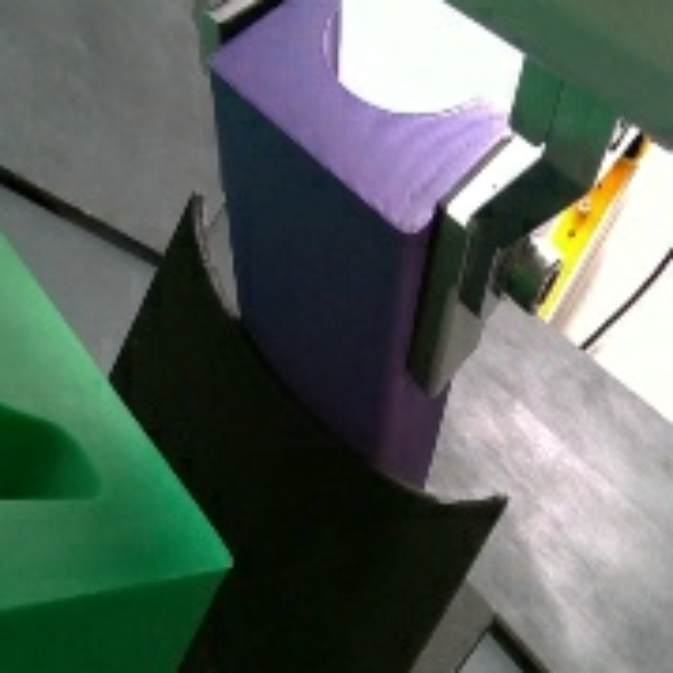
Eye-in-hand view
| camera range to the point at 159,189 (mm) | 466 |
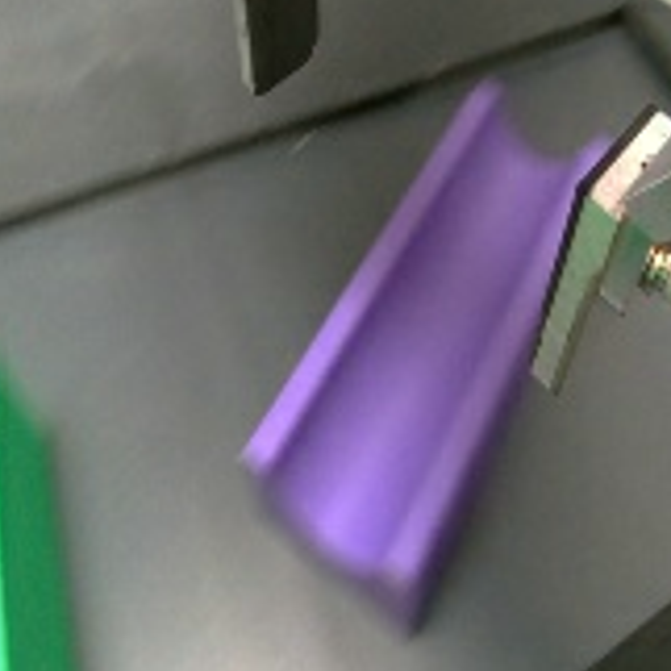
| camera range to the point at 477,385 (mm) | 199 |
